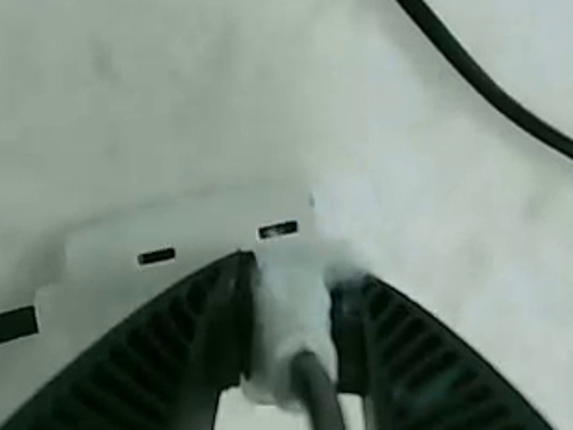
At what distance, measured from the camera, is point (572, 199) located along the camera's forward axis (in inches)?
6.87

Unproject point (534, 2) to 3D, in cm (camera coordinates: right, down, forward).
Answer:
(5.3, -4.6, 17.8)

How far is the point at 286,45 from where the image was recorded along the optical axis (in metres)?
0.178

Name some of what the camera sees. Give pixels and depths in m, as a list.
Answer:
- white outlet socket [177,249]: 0.157 m
- white two-prong plug [282,336]: 0.123 m

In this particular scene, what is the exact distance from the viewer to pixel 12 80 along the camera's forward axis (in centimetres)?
17.7

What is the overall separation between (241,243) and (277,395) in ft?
0.131

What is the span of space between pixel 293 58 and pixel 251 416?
0.074 metres

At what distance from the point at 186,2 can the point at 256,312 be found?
80 mm

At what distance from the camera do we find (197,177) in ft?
0.575

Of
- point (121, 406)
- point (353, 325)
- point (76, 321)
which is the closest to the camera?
point (121, 406)

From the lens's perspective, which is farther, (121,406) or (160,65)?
(160,65)

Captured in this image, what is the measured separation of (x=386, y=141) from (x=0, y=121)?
8.0 cm

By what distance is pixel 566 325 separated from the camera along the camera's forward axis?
172 millimetres

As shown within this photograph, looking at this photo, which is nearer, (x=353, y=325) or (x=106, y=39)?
(x=353, y=325)

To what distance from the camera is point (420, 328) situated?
0.390 ft

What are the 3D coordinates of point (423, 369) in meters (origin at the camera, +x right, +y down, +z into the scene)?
(0.018, 0.020, 0.108)

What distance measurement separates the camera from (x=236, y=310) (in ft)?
0.415

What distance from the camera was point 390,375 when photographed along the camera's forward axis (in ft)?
0.355
